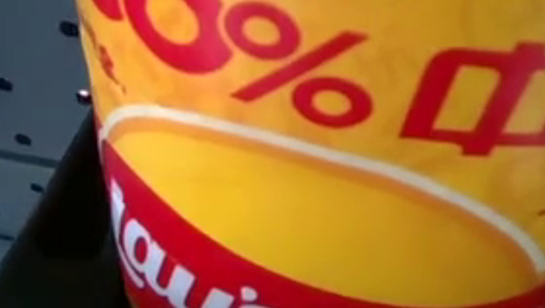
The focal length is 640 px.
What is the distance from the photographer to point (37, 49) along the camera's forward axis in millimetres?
169

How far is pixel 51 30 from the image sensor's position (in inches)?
6.39

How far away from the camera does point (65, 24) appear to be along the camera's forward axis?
163 mm

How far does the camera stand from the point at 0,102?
189 millimetres
